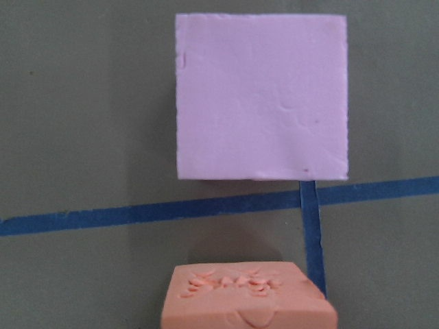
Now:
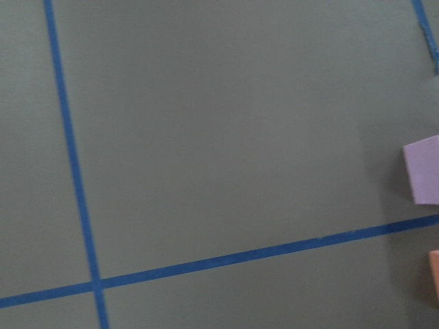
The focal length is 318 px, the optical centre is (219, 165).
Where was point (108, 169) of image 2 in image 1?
out of view
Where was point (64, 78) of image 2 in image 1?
out of view
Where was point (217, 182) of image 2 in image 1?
out of view
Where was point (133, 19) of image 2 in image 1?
out of view
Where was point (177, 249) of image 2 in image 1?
out of view
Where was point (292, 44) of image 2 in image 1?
out of view
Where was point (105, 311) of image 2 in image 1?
out of view
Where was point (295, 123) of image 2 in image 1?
out of view
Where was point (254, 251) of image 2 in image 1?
out of view
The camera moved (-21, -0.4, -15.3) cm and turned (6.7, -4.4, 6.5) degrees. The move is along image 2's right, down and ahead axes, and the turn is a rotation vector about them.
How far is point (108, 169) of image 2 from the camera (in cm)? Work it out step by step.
Same point in image 1: out of view, so can't triangulate
Depth: about 33.9 cm
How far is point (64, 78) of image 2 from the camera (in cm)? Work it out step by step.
Same point in image 1: out of view, so can't triangulate
Depth: about 34.9 cm
